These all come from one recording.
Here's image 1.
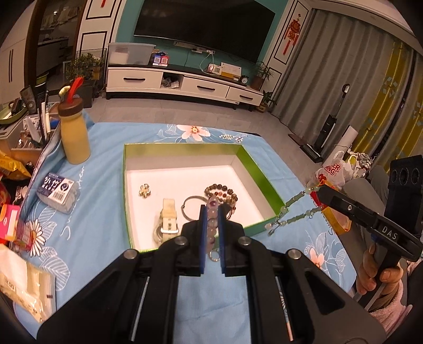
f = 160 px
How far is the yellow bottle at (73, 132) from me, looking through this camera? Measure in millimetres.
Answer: 239
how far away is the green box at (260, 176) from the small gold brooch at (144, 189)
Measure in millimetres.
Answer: 240
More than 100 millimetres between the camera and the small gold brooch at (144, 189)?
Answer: Yes
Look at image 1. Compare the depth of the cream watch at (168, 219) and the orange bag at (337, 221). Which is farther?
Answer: orange bag
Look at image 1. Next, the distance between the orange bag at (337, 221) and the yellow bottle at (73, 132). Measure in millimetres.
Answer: 984
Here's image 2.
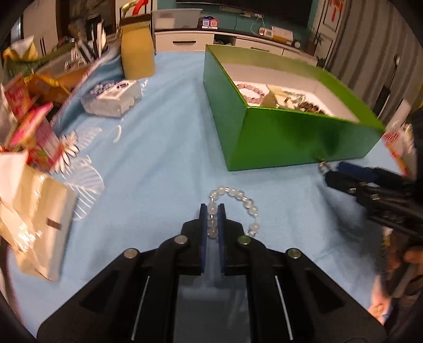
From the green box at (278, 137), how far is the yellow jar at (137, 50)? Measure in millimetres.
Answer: 288
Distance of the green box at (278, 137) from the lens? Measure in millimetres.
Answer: 124
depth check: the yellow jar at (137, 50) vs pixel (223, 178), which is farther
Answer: yellow jar at (137, 50)
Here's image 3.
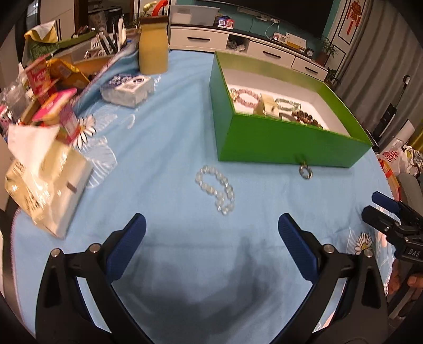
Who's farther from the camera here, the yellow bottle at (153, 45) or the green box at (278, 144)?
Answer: yellow bottle
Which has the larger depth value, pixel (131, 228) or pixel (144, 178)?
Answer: pixel (144, 178)
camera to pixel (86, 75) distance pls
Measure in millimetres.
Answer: 244
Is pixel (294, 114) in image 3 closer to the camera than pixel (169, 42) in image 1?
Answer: Yes
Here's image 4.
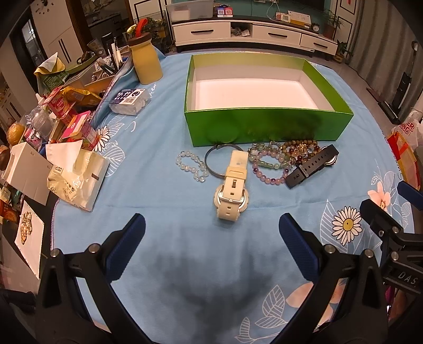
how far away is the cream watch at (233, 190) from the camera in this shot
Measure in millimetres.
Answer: 156
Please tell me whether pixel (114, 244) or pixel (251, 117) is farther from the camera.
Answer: pixel (251, 117)
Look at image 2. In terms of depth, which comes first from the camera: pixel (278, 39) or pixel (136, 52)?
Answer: pixel (136, 52)
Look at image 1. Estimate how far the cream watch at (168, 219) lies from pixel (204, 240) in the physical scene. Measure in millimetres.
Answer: 145
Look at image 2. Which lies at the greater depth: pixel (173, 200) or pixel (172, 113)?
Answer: pixel (172, 113)
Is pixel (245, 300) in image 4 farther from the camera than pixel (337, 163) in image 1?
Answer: No
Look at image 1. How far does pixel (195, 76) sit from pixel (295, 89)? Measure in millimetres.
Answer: 1659
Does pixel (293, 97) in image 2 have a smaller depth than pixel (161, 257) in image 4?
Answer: No
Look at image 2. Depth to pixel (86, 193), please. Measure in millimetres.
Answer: 121
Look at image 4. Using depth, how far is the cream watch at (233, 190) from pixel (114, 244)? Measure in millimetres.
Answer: 115
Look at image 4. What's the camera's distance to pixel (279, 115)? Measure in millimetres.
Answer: 196
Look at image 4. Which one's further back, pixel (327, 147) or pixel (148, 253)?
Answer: pixel (327, 147)
